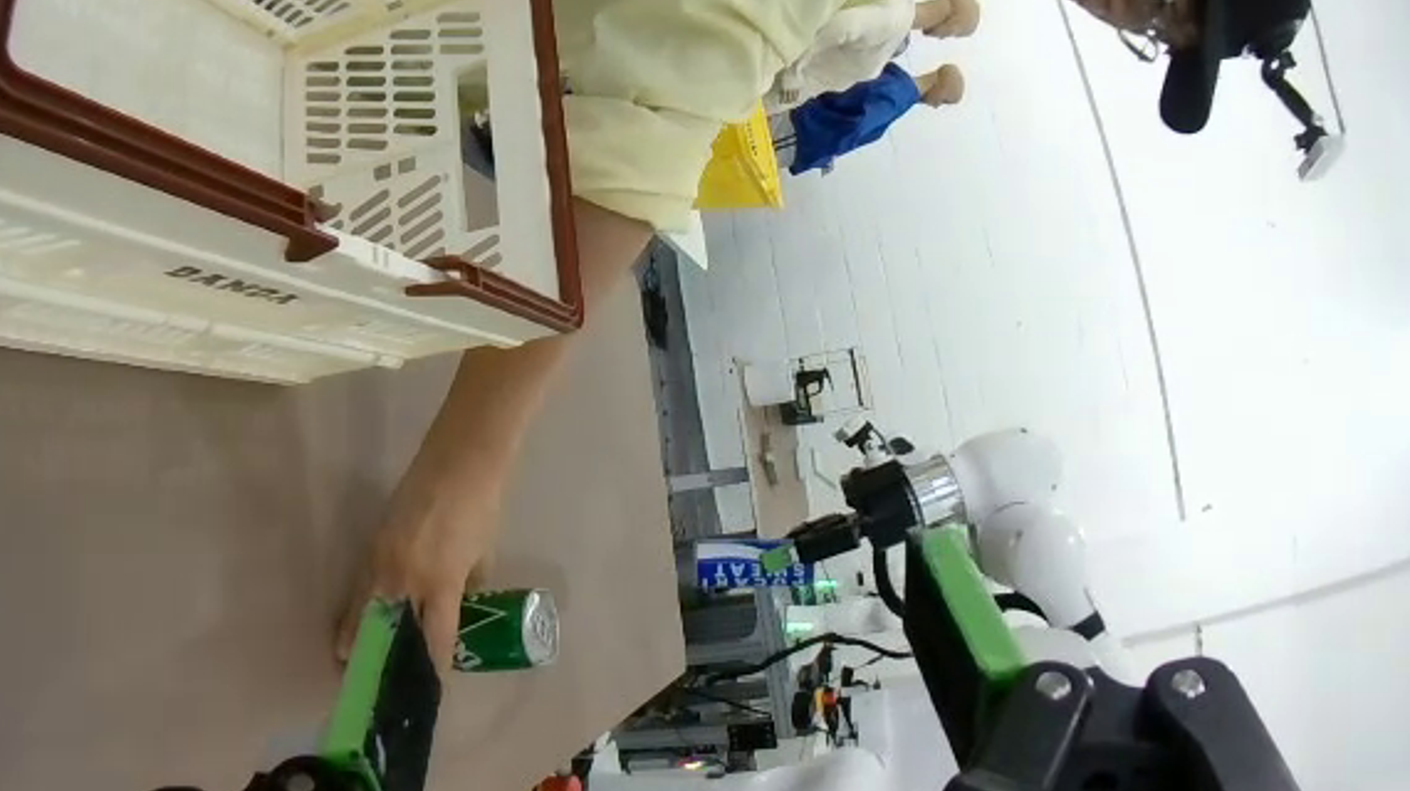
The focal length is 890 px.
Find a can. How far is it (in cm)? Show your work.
Pixel: (508, 631)
Opposite edges: (461, 630), (557, 630)
Span in pixels = 557 − 461 = 96 px
Real span ≈ 6.2 cm
Distance = focal length × real span / span in pixels = 890 × 6.2 / 96 = 57.5 cm
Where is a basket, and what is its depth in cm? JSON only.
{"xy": [184, 3], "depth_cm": 48.5}
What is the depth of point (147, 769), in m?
0.37
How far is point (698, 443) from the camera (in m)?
4.60
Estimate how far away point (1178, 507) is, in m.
3.74
